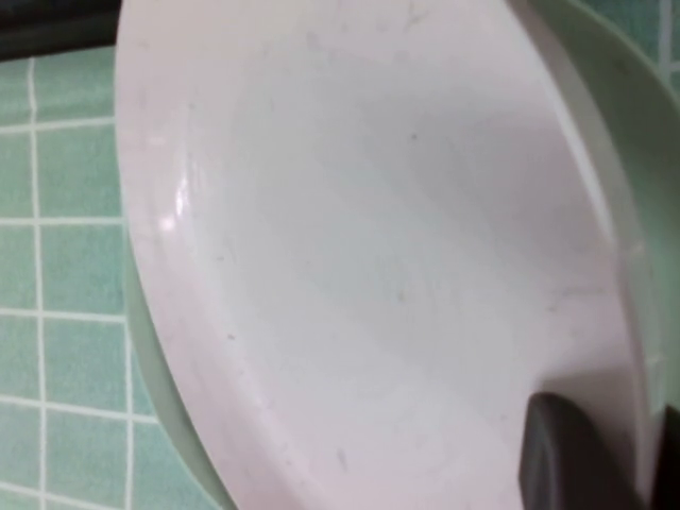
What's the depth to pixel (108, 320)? I'd estimate 28.1 cm.
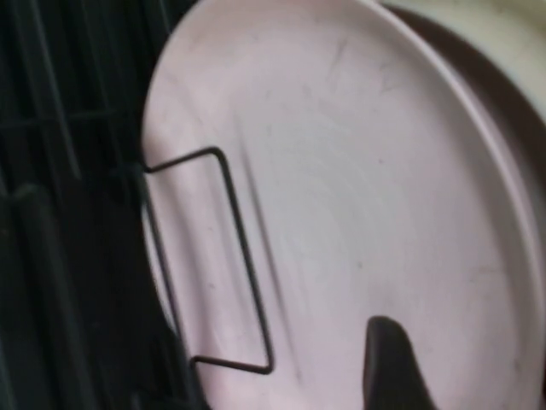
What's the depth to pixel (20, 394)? I'd estimate 23.4 cm.
